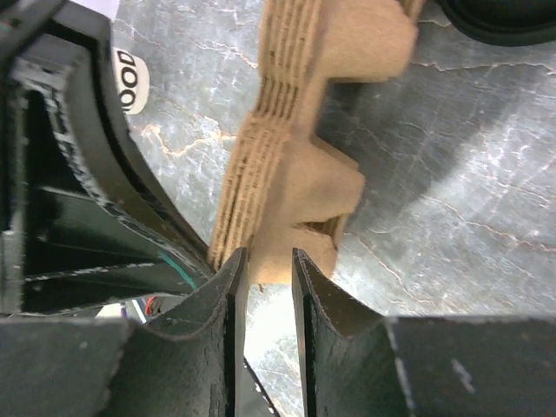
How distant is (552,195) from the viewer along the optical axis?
15.3cm

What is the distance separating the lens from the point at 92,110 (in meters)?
0.093

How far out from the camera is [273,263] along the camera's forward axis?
16.6cm

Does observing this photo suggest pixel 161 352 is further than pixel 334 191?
No

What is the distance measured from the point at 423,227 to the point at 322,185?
73 millimetres

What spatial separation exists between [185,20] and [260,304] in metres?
0.263

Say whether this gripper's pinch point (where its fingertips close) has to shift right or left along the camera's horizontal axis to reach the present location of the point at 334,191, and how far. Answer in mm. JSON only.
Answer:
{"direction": "right", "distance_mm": 30}

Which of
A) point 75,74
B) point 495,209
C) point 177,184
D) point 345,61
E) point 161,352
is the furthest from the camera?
point 177,184

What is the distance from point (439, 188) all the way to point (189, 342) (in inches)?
6.75

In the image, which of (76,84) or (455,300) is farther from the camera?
(455,300)

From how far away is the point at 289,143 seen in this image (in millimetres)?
147

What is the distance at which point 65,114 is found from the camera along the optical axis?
0.260 feet

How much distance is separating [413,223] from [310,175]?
79 mm

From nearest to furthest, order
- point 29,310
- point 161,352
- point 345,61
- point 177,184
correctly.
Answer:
point 161,352 → point 29,310 → point 345,61 → point 177,184

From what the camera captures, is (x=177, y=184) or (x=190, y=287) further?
(x=177, y=184)

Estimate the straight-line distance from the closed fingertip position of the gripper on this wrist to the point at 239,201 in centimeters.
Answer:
2.8

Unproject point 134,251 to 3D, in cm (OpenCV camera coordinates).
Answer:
(-5.7, 1.7, 13.6)

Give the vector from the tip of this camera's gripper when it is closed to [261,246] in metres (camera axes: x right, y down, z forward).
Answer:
(-0.005, -0.004, 0.008)

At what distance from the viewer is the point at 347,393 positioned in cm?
5.8

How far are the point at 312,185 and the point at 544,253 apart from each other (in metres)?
0.113

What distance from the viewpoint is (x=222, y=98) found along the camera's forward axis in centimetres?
28.6

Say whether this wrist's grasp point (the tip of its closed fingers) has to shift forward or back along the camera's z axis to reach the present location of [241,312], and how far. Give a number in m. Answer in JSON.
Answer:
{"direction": "back", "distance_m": 0.036}

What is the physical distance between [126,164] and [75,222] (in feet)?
0.091

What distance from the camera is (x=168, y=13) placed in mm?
325

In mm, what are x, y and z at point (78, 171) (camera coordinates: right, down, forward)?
(-54, -10, 92)

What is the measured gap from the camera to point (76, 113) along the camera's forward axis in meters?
0.084

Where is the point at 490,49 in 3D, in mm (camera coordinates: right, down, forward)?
(104, -77, 163)
